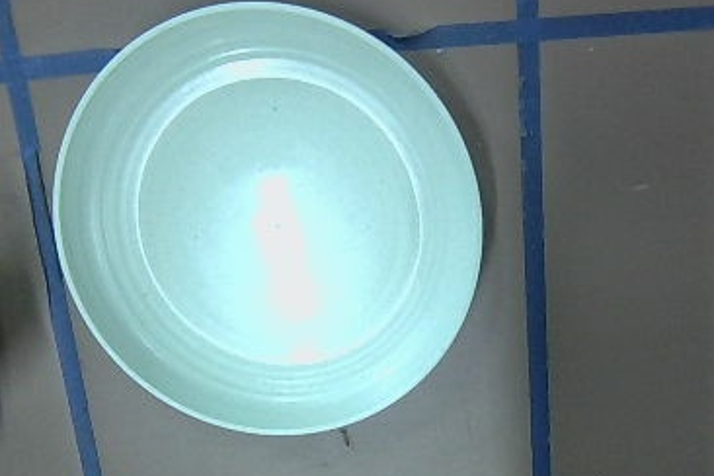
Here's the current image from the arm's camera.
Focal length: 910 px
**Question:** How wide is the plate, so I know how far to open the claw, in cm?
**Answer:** 20 cm

